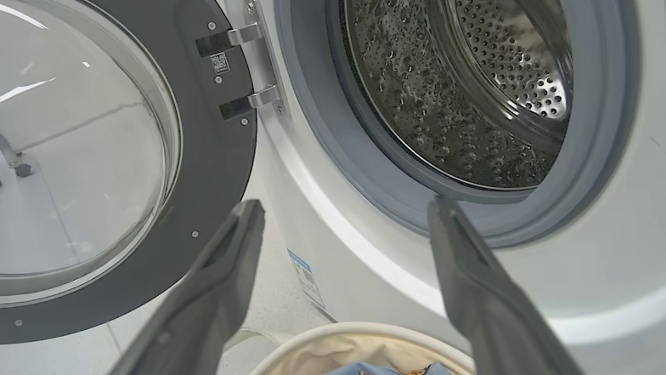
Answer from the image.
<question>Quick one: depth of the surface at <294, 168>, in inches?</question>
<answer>21.5 in.</answer>
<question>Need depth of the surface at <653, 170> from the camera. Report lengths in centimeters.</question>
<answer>22.5 cm.</answer>
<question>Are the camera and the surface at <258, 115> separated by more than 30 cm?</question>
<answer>Yes.</answer>
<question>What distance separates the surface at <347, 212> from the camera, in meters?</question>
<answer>0.525 m.</answer>
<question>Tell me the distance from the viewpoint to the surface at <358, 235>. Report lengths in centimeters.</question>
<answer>52.3 cm.</answer>
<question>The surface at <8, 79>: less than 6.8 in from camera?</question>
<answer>No.</answer>
